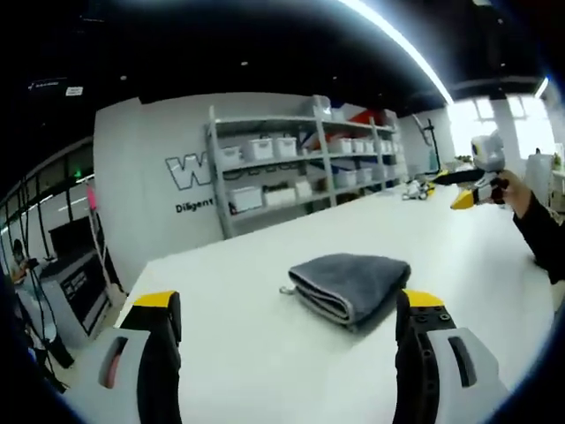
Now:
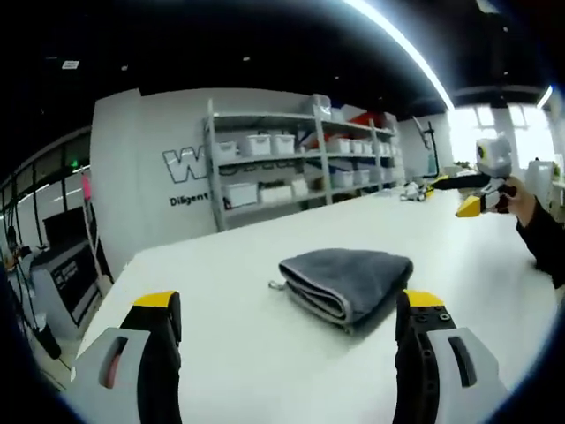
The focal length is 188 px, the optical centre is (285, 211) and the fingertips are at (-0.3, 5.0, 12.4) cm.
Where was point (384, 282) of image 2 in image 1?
[384, 284]
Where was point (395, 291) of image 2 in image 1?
[395, 293]
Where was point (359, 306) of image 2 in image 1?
[361, 308]
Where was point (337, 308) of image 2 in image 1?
[342, 310]
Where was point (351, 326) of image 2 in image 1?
[354, 325]
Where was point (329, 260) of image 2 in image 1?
[335, 265]
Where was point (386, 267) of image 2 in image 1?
[386, 270]
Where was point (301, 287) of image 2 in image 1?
[309, 292]
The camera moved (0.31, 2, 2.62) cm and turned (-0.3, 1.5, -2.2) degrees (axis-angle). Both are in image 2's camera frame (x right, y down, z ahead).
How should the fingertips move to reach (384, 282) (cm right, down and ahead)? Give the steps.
In image 1: (384, 284)
Lens distortion: too large to triangulate
Depth ~ 21.9 cm
Right of the camera ~ 13.6 cm
Down from the camera ~ 9.7 cm
From the fingertips = (right, down, depth) - fingertips = (13.6, 9.7, 21.9) - (-0.3, 5.0, 12.4) = (13.9, 4.7, 9.5) cm
Would the fingertips close on that exact spot? no
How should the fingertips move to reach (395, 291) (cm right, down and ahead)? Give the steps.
In image 1: (395, 293)
Lens distortion: too large to triangulate
Depth ~ 22.8 cm
Right of the camera ~ 16.6 cm
Down from the camera ~ 12.1 cm
From the fingertips = (right, down, depth) - fingertips = (16.6, 12.1, 22.8) - (-0.3, 5.0, 12.4) = (16.9, 7.1, 10.4) cm
Would the fingertips close on that exact spot? no
